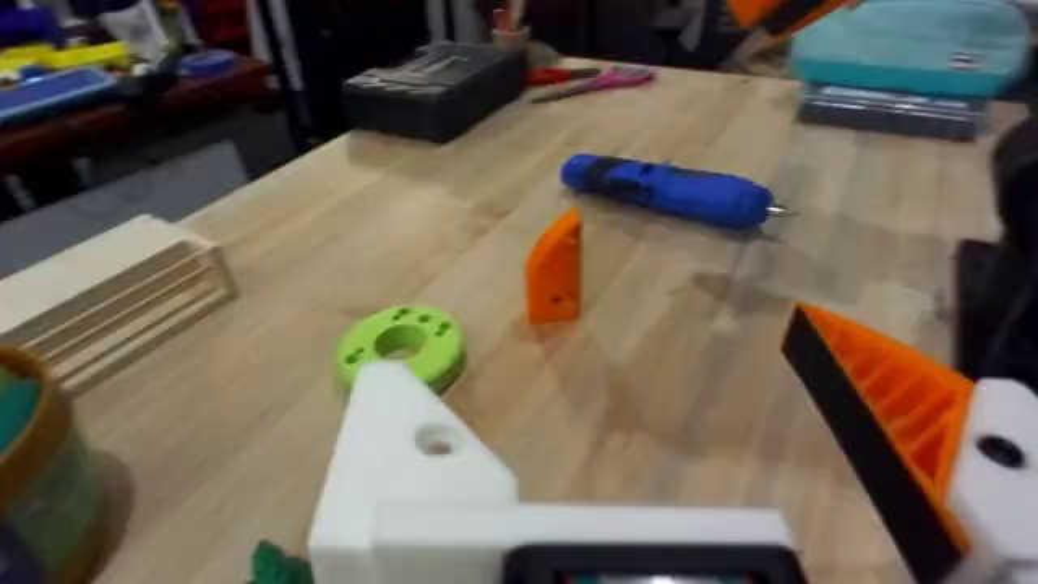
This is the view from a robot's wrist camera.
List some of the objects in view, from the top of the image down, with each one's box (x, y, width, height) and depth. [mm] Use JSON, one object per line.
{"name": "teal case", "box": [791, 0, 239, 99], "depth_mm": 657}
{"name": "pen holder", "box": [491, 26, 39, 26], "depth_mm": 920}
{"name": "black tool box", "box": [344, 42, 183, 101], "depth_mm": 729}
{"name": "pink scissors", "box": [532, 65, 123, 39], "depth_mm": 883}
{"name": "red pliers", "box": [529, 67, 73, 19], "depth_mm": 902}
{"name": "blue electric screwdriver", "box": [561, 154, 230, 75], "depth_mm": 524}
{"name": "orange plastic part", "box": [525, 209, 57, 115], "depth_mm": 424}
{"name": "green plastic ring", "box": [336, 305, 128, 94], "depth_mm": 416}
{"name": "pen holder", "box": [0, 347, 104, 237], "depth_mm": 279}

